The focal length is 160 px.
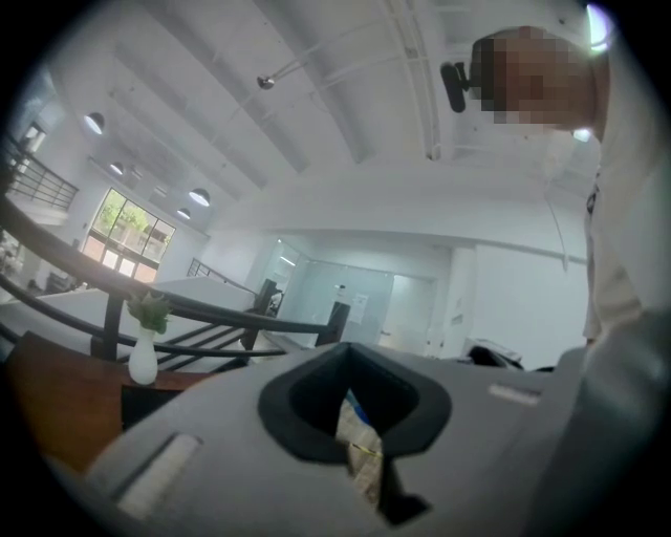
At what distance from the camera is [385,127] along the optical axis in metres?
1.923

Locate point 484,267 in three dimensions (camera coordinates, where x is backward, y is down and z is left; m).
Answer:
(-1.267, 0.005, -1.383)

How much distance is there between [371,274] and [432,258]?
5.094 ft

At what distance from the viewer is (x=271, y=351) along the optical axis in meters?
0.959

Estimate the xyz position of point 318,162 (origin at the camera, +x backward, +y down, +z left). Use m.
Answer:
(-3.058, -2.290, 0.563)

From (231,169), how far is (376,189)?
3.998m

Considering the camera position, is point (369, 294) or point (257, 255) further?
point (369, 294)

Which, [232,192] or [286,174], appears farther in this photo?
[232,192]

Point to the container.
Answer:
(156,405)

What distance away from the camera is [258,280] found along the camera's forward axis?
3.472m

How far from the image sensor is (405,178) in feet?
6.590

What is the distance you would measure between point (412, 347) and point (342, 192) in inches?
135.16

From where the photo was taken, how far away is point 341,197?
238.2 centimetres

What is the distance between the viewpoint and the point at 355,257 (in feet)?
14.093

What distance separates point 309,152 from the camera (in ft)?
9.394

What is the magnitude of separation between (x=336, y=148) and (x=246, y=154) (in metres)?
2.308

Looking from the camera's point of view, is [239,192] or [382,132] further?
[239,192]

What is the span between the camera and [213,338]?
5.821 ft
